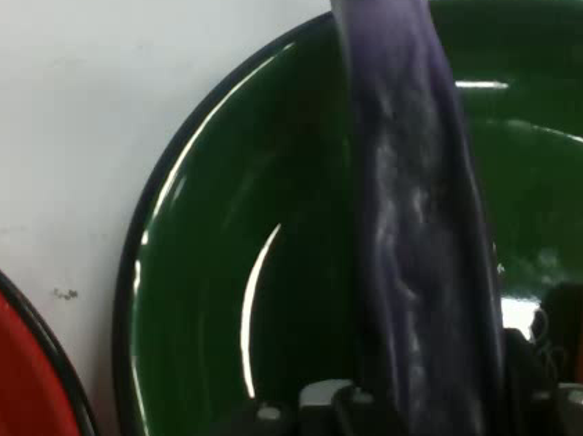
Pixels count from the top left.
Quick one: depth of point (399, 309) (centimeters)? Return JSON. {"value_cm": 16.4}
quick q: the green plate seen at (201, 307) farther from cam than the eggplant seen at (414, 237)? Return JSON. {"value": true}
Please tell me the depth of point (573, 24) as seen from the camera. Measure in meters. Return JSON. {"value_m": 0.259}
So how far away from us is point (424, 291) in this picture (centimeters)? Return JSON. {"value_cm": 16.6}
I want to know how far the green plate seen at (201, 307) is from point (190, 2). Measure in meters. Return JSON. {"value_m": 0.123}
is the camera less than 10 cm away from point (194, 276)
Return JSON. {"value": false}
